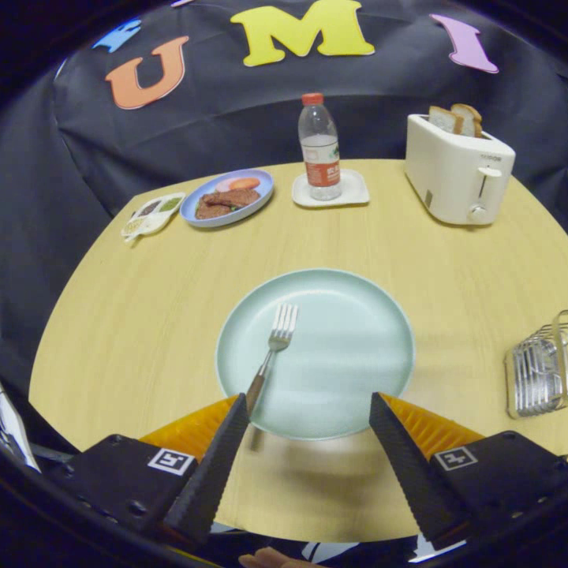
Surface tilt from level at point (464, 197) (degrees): 90
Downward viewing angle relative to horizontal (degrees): 50
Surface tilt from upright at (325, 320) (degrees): 88
